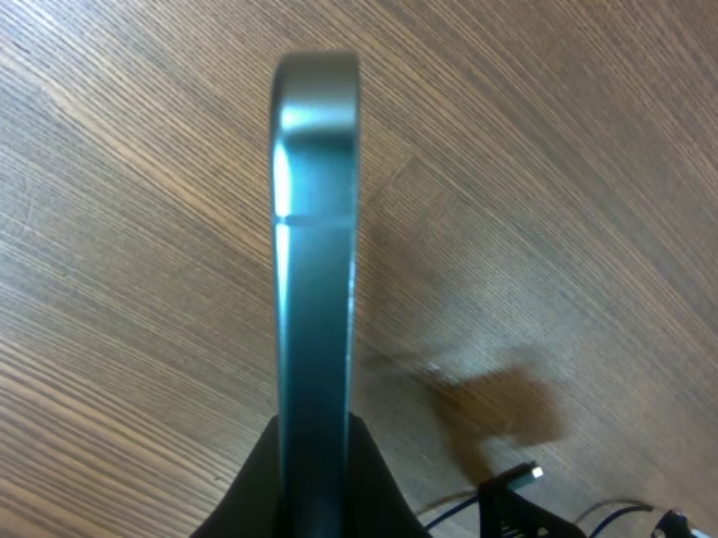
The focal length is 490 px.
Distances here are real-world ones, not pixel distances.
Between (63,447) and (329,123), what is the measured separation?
32.1 cm

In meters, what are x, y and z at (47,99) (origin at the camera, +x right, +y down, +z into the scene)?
(-0.150, -0.082, 0.220)

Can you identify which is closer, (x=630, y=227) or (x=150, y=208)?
(x=150, y=208)

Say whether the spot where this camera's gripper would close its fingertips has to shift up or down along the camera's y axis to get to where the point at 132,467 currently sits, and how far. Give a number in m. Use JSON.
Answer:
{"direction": "down", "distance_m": 0.094}

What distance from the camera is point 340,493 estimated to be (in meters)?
0.065

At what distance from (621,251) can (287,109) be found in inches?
13.03

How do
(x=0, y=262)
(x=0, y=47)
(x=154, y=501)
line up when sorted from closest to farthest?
(x=0, y=47), (x=0, y=262), (x=154, y=501)

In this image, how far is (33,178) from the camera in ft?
0.754

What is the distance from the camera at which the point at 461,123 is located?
274 millimetres

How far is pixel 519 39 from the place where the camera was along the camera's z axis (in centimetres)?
26.6

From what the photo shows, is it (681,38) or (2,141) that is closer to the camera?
(2,141)

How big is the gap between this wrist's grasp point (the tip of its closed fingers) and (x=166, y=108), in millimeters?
201

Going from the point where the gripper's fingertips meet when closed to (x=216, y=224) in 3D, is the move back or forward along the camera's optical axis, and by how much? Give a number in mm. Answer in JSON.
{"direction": "forward", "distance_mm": 165}

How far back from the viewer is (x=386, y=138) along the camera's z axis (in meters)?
0.267

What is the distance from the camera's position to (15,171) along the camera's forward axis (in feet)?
0.744

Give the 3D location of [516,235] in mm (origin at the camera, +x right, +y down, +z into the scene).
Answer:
(96, -21, 306)

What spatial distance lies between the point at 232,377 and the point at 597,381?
0.259 meters

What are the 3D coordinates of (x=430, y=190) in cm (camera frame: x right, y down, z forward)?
(4.0, -4.5, 28.3)

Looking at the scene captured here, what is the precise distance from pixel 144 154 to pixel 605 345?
32.4 centimetres

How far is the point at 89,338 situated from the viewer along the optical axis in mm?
264

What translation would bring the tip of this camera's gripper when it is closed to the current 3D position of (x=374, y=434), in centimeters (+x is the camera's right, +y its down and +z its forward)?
(1.9, 7.9, 23.8)

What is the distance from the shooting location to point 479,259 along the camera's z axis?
0.306 meters

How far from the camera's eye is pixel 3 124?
0.219m

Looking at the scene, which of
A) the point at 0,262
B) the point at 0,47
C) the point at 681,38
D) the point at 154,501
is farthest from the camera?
the point at 154,501

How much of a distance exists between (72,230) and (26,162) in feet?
0.130

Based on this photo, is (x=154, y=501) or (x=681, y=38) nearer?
(x=681, y=38)

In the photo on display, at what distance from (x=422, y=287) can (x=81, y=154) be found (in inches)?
8.02
